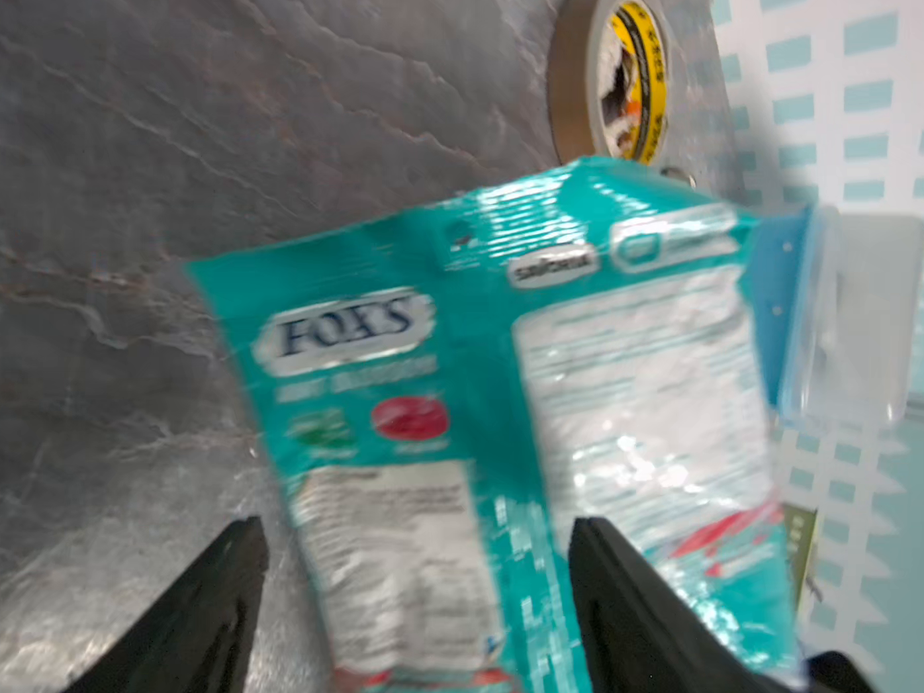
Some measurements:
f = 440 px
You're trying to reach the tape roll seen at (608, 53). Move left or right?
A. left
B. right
B

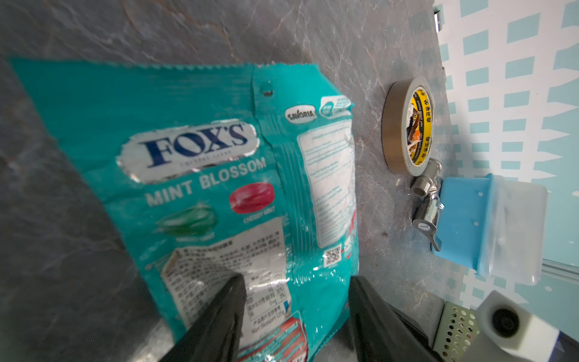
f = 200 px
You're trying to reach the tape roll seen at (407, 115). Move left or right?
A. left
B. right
B

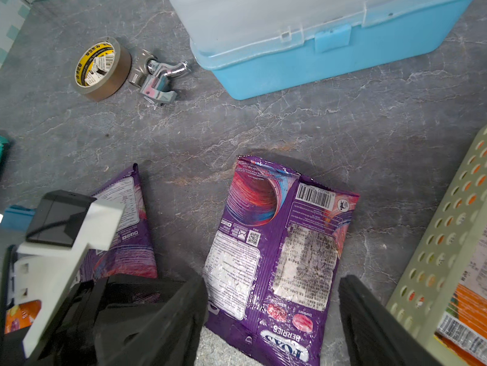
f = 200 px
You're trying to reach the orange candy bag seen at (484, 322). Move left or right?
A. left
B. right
B

